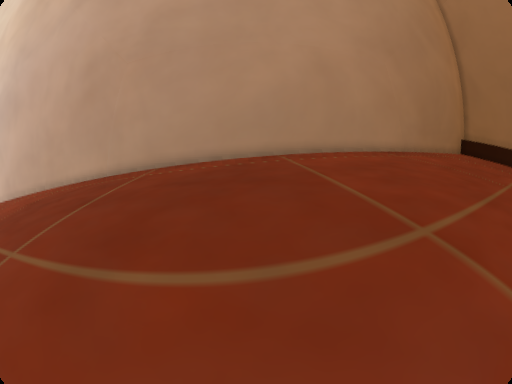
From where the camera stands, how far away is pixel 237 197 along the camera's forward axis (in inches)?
7.67

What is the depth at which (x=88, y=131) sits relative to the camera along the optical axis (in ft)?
1.482

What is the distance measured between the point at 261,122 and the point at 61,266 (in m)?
0.531

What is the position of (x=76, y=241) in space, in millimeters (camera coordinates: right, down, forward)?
(-154, 42, 108)

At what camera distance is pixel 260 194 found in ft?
0.653

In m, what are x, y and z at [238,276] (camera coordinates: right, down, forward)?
(-0.008, 0.039, 0.082)

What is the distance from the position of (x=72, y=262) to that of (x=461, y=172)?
596 millimetres

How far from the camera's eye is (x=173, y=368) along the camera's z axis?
0.120ft

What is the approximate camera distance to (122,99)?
44.5cm

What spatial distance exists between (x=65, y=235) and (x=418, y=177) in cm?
45.4

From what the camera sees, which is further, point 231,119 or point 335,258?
point 231,119

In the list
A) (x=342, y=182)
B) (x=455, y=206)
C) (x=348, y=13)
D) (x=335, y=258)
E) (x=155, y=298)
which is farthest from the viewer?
(x=348, y=13)

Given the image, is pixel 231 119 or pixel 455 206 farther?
pixel 231 119

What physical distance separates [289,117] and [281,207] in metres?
0.435

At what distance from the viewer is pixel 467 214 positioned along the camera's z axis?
94 mm

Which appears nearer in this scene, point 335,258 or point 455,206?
point 335,258

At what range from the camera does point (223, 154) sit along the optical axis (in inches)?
20.99

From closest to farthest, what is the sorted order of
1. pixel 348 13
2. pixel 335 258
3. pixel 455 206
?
pixel 335 258 < pixel 455 206 < pixel 348 13

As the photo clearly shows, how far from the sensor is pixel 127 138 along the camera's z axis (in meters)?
0.483

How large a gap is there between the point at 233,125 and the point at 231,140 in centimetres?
4.3

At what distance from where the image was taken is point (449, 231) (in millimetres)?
83

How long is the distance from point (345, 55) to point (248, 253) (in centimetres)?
68.6

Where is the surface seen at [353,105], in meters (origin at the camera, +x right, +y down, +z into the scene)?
(0.320, -0.284, 0.526)
